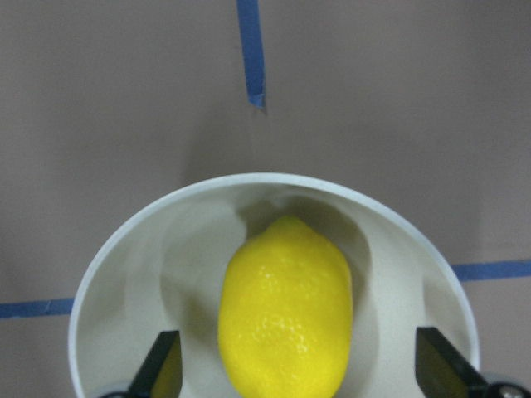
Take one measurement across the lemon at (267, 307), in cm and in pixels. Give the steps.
True size: about 5.9 cm
Endpoints: (219, 307), (353, 307)
Size in the image = 353 - 219 = 134 px
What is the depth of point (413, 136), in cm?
18.6
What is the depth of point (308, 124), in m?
0.189
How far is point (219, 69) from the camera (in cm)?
18.6
